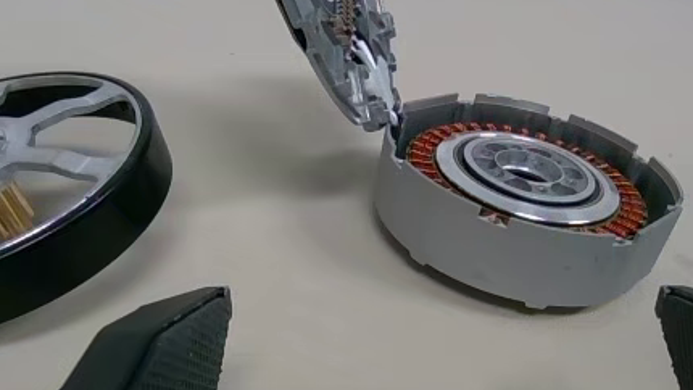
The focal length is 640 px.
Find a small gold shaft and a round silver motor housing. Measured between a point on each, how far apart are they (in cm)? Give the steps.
Small gold shaft: pixel (4, 211), depth ≈ 15.1 cm
Round silver motor housing: pixel (539, 265), depth ≈ 17.1 cm
Offset in the image plane ≈ 13.3 cm
Depth offset = 17.1 − 15.1 = 2.0 cm
Straight-line distance = √(offset in the image plane² + depth offset²) = √(13.3² + 2.0²) = 13.4 cm
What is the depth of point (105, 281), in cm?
16.3
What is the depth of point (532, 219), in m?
0.179
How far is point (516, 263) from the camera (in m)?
0.171
